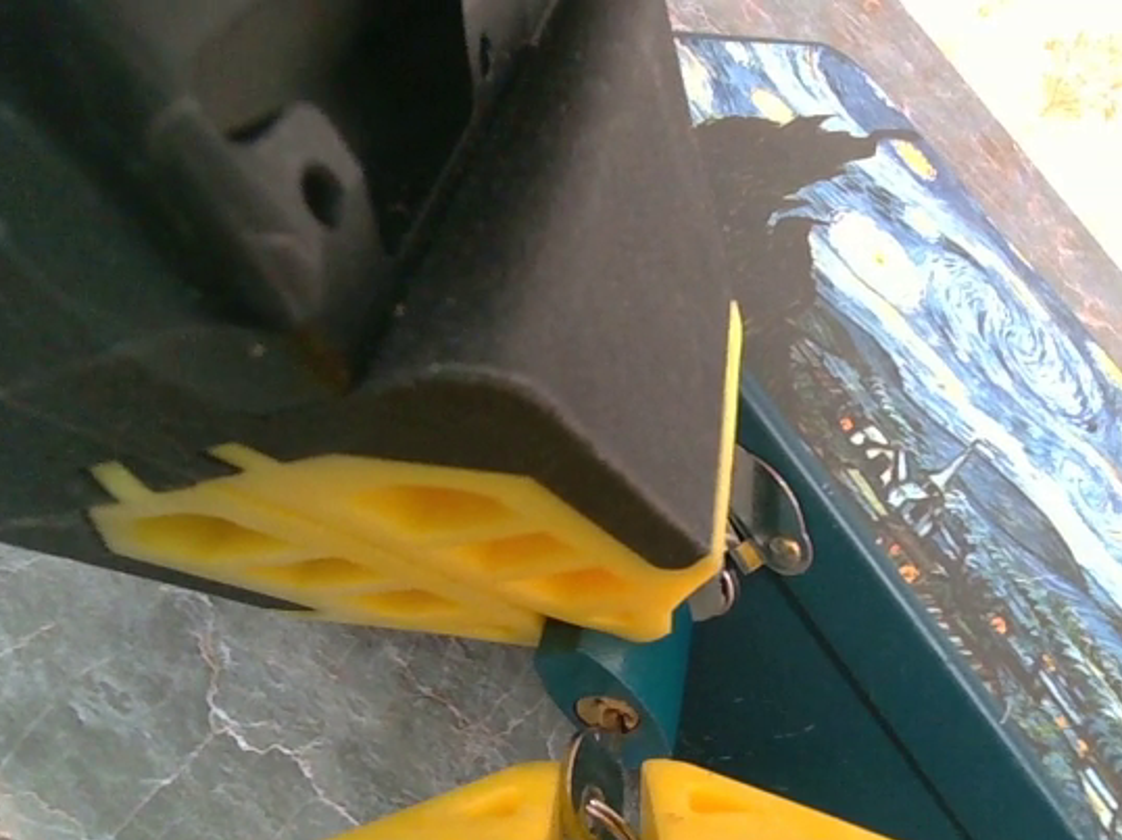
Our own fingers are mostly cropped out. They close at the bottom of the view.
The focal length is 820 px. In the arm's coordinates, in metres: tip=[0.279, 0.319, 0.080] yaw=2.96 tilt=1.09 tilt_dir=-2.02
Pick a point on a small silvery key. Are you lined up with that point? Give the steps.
Small silvery key: pixel (597, 788)
Where the gripper would land if lowered vertically: (608, 799)
Gap right in the image ≈ -0.001 m
Gap up in the image ≈ 0.001 m
Image right, in the arm's axes = (cos(yaw), sin(yaw)) = (cos(2.96), sin(2.96)) = (-0.984, 0.181)
Image up, in the arm's axes = (-sin(yaw), cos(yaw)) = (-0.181, -0.984)
Move = gap right * image right + gap up * image up = -0.001 * (-0.984, 0.181) + 0.001 * (-0.181, -0.984) = (0.001, -0.001) m
Target = tip + move = (0.279, 0.319) + (0.001, -0.001) = (0.280, 0.318) m
Distance to move = sqrt(0.001^2 + (-0.001)^2) = 0.001 m
Lined up (within 0.02 m)? 0.001 < 0.02, so yes
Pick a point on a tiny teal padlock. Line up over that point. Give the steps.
Tiny teal padlock: pixel (607, 676)
Where the gripper would land if lowered vertically: (608, 799)
Gap right in the image ≈ -0.003 m
Gap up in the image ≈ 0.012 m
Image right, in the arm's axes = (cos(yaw), sin(yaw)) = (cos(2.96), sin(2.96)) = (-0.984, 0.181)
Image up, in the arm's axes = (-sin(yaw), cos(yaw)) = (-0.181, -0.984)
Move = gap right * image right + gap up * image up = -0.003 * (-0.984, 0.181) + 0.012 * (-0.181, -0.984) = (0.001, -0.012) m
Target = tip + move = (0.279, 0.319) + (0.001, -0.012) = (0.280, 0.307) m
Distance to move = sqrt(0.001^2 + (-0.012)^2) = 0.012 m
Already lined up (within 0.02 m)? 0.012 < 0.02, so yes
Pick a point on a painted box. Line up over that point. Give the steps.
Painted box: pixel (972, 522)
Where the gripper would land if lowered vertically: (608, 799)
Gap right in the image ≈ 0.060 m
Gap up in the image ≈ 0.047 m
Image right, in the arm's axes = (cos(yaw), sin(yaw)) = (cos(2.96), sin(2.96)) = (-0.984, 0.181)
Image up, in the arm's axes = (-sin(yaw), cos(yaw)) = (-0.181, -0.984)
Move = gap right * image right + gap up * image up = 0.060 * (-0.984, 0.181) + 0.047 * (-0.181, -0.984) = (-0.068, -0.035) m
Target = tip + move = (0.279, 0.319) + (-0.068, -0.035) = (0.211, 0.284) m
Distance to move = sqrt((-0.068)^2 + (-0.035)^2) = 0.076 m
Already lined up (within 0.02 m)? 0.076 >= 0.02, so no
